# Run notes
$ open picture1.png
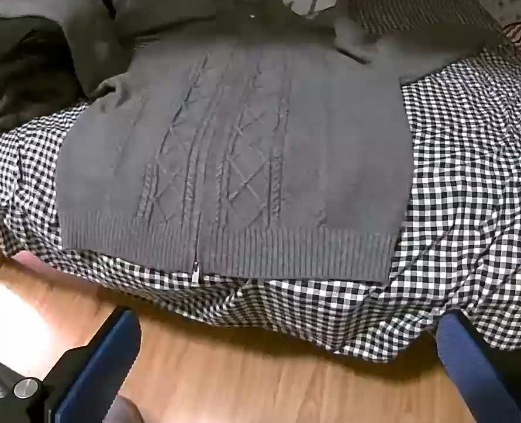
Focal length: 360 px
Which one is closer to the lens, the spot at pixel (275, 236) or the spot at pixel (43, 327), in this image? The closer one is the spot at pixel (275, 236).
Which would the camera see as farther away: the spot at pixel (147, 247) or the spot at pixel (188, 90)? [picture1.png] The spot at pixel (188, 90) is further.
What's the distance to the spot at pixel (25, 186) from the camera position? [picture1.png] Estimated at 0.516 m.
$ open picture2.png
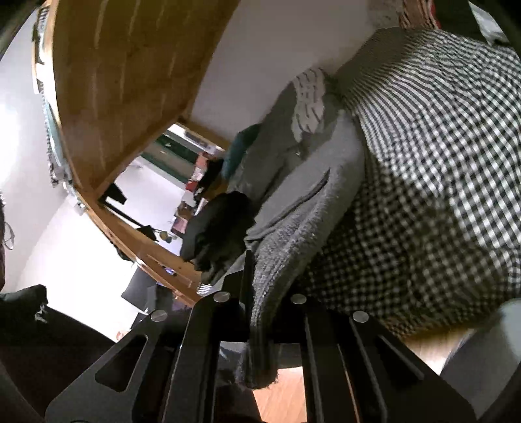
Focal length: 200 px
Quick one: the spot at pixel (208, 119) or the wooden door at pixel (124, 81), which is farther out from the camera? The spot at pixel (208, 119) is the farther one.
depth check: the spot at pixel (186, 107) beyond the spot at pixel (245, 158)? yep
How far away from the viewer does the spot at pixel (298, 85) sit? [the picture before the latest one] About 0.563 m from the camera.
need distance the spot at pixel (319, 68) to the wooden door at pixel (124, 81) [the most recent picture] Approximately 1.137 m.
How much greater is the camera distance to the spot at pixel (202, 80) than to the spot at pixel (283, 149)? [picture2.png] About 0.548 m further away.
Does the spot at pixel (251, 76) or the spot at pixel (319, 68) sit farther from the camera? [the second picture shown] The farther one is the spot at pixel (251, 76).
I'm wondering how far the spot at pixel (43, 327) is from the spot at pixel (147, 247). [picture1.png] Best guess: 0.631 m.
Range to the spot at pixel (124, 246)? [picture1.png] 0.468 m or so.
